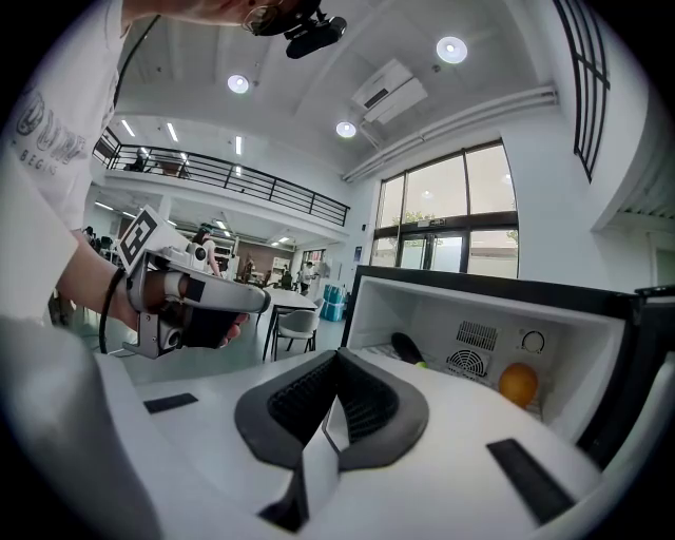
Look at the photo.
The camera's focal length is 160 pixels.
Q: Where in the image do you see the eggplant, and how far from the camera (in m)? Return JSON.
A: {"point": [407, 346], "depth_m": 0.3}
